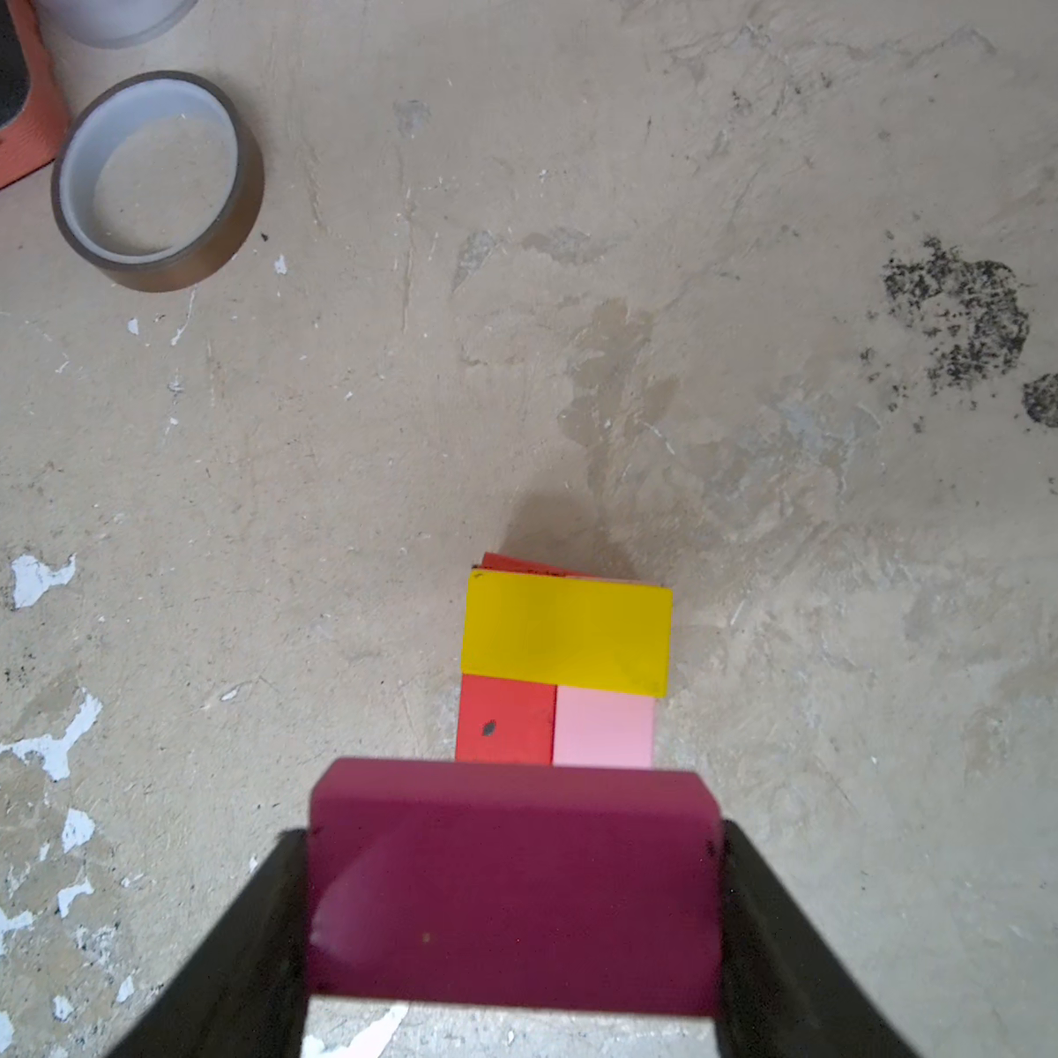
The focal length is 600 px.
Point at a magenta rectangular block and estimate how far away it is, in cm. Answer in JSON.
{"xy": [502, 883], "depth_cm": 7.7}
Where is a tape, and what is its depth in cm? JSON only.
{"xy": [167, 93], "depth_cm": 27.0}
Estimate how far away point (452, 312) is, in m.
0.251
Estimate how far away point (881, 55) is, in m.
0.246
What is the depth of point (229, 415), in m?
0.255
